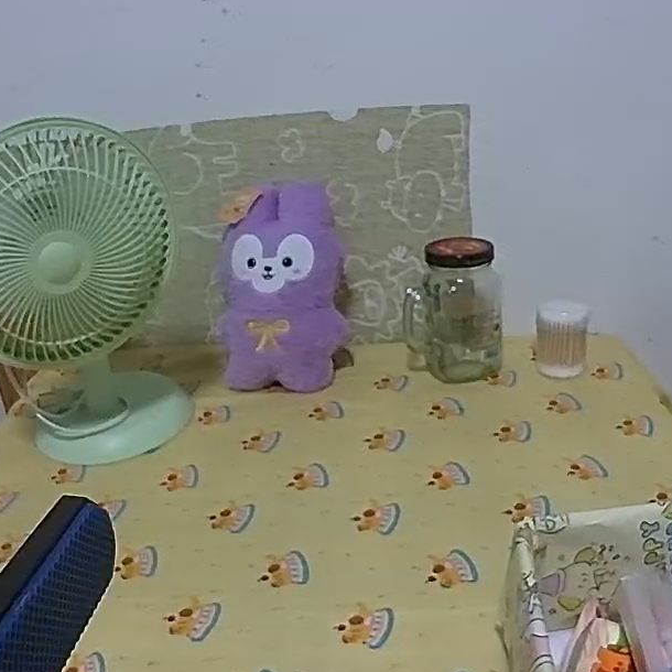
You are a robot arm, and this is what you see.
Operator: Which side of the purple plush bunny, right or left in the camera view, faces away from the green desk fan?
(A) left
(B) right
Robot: B
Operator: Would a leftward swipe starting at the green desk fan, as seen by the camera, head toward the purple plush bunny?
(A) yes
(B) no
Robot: B
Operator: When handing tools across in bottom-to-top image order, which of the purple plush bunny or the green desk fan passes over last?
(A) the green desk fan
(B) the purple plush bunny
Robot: A
